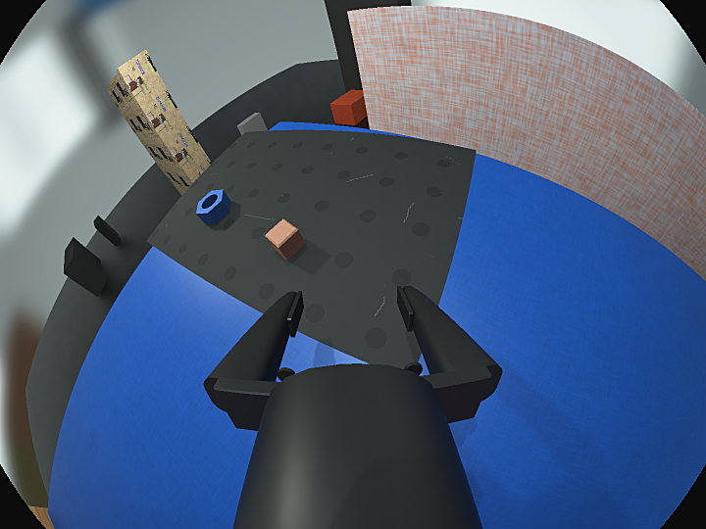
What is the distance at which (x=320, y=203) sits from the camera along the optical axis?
0.25 meters

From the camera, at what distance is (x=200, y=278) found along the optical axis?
230 millimetres

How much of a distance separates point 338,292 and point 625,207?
0.70 meters

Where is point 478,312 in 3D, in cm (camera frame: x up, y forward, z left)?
(-3.5, 16.6, -9.1)

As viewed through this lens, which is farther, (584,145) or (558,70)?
(584,145)

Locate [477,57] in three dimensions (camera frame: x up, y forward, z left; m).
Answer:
(0.416, 0.342, -0.249)

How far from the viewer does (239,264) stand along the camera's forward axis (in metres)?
0.23

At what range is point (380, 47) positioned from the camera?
1.403ft

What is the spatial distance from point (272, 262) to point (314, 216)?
6.0 cm

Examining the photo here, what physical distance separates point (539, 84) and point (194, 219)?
648 mm

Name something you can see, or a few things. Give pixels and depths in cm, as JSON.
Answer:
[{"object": "nut", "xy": [216, 210], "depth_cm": 26.0}, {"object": "cube", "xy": [285, 239], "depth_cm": 20.4}]

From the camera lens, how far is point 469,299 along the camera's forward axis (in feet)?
0.56

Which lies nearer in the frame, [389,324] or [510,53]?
[389,324]

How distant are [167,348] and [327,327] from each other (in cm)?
17.0

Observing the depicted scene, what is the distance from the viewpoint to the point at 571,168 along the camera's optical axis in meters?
0.40

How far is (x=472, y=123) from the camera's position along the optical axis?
1.582 ft

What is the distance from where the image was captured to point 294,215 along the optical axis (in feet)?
0.82
